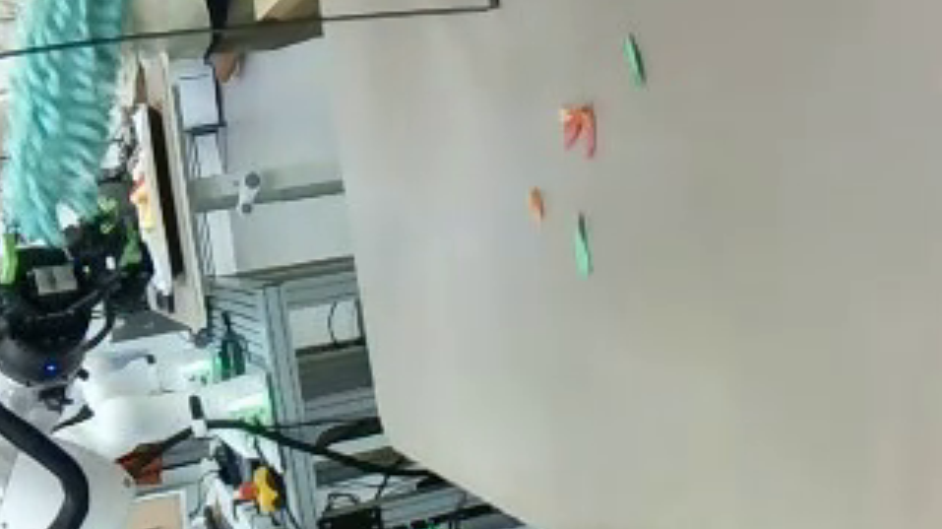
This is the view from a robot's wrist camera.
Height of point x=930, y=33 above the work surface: 0.0 cm.
